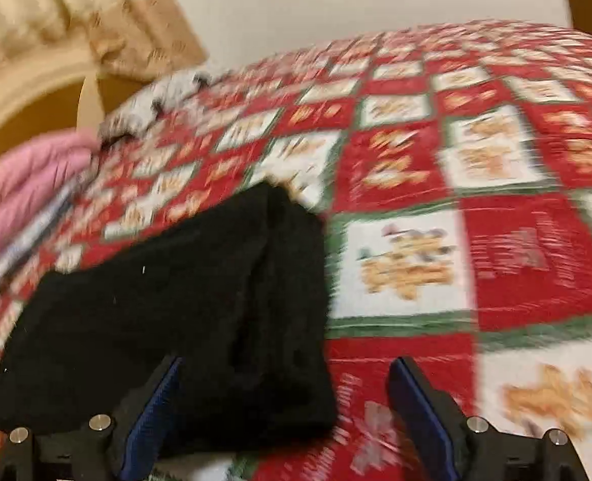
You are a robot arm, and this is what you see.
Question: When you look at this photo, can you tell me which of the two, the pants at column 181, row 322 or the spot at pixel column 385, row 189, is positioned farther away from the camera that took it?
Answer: The spot at pixel column 385, row 189.

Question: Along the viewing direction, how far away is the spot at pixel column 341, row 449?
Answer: About 99 millimetres.

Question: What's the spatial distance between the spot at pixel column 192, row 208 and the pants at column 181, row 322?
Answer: About 174 millimetres.

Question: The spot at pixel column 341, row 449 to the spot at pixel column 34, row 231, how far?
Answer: About 692 millimetres.

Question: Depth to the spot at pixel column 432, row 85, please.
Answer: About 362 millimetres.

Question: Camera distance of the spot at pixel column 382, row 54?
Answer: About 573 millimetres.

